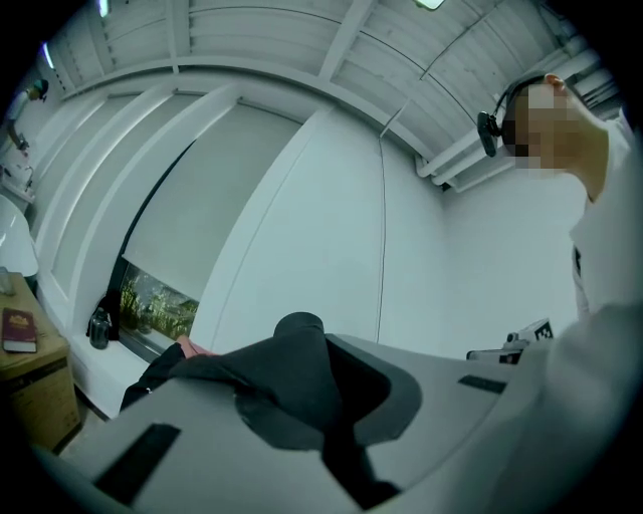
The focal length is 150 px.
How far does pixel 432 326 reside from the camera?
0.863 m

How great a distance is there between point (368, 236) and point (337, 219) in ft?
0.666

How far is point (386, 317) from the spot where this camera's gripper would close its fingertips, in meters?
0.783

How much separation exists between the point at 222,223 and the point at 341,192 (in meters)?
0.713

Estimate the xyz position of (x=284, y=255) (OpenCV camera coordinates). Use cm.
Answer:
(-16.0, -0.7, 66.1)

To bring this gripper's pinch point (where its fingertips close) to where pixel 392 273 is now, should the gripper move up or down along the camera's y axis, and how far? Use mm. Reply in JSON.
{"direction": "down", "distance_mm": 43}

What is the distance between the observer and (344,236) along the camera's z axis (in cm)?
77.4

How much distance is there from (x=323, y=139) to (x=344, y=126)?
32.3cm

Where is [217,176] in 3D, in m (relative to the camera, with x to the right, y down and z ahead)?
(-0.682, -0.536, 0.817)

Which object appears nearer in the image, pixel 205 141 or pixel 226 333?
pixel 226 333

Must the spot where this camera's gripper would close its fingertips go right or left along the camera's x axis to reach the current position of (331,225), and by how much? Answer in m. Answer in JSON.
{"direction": "right", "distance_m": 0.044}

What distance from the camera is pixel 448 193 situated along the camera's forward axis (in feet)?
4.183

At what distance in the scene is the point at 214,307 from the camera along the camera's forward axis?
0.509 meters

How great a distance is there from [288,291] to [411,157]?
1703mm

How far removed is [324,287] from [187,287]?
2.409 ft

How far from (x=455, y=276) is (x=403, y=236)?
25.28 inches

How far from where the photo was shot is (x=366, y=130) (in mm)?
1099

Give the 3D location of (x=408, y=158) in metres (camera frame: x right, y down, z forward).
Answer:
(0.864, -0.981, 1.218)

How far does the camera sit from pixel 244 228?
1.996ft

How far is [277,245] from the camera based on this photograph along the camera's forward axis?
659 millimetres

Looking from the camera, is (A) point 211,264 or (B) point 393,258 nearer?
(A) point 211,264

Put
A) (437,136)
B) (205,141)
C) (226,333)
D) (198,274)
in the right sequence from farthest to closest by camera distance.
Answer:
(437,136)
(205,141)
(198,274)
(226,333)

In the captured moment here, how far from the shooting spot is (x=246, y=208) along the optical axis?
0.626 m

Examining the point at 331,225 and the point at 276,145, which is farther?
the point at 276,145

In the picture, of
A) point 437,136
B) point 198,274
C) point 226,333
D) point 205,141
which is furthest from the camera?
point 437,136

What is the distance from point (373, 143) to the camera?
107.3 cm

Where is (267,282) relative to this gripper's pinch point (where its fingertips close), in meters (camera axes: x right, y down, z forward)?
(-0.232, 0.055, 0.505)
